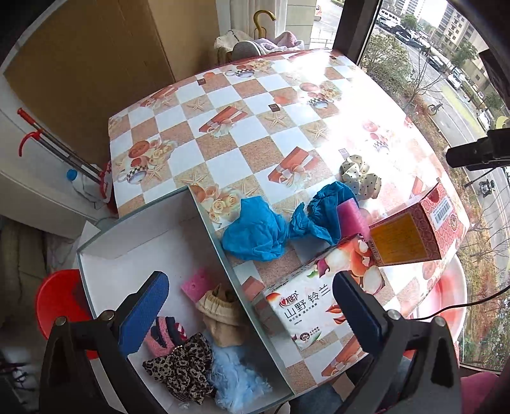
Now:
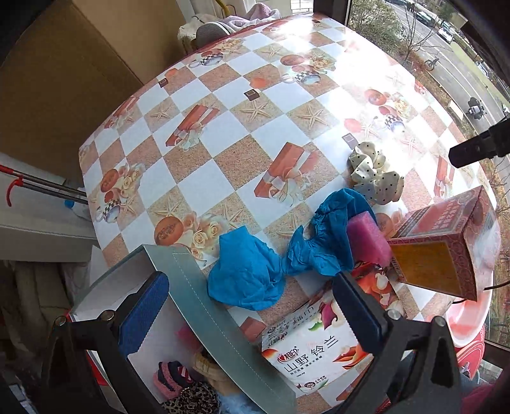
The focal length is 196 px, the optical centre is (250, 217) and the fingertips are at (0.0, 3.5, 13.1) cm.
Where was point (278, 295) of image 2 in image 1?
[281, 252]
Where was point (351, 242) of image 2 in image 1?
[340, 219]
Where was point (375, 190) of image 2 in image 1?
[359, 187]
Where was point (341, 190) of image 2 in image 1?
[334, 182]
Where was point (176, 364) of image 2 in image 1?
[172, 320]
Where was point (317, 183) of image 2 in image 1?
[316, 178]
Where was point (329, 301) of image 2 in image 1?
[322, 258]
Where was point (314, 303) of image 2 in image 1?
[309, 263]
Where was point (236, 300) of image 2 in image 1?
[248, 249]
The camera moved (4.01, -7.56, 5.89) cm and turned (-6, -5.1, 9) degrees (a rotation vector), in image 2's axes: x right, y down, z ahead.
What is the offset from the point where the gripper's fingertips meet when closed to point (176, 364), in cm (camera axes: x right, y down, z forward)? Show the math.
Match in image 1: (172, 320)
Lens distortion: too large to triangulate
Estimated depth ≈ 21.1 cm
Right of the camera ≈ -10.8 cm
Down from the camera ≈ 21.5 cm
Offset = (right, down, depth) - fingertips = (-10.8, 21.5, 21.1) - (0.0, 3.5, 13.1) = (-10.8, 18.0, 8.0) cm
Between the fingers? no
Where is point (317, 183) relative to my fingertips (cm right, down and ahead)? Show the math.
Match in image 1: (316, 178)
Lens distortion: small
Without the rotation = (316, 178) rotated by (6, 5.1, -9) degrees = (329, 142)
Disparity in y = 142 - 183 = -41 px
Pixels from centre = 142 - 217 = -75 px
Depth = (focal length × move down - pixels from centre × move ahead) / disparity = (196 × (-7.56) - (-75) × 5.89) / (-41) = (-1481.76 - (-441.75)) / (-41) = -1040.01 / (-41) = 25.4 cm
Right of the camera ≈ 9.3 cm
Down from the camera ≈ -4.7 cm
Offset = (right, down, depth) - fingertips = (9.3, -4.7, 25.4) - (0.0, 3.5, 13.1) = (9.3, -8.2, 12.3) cm
Between the fingers? no
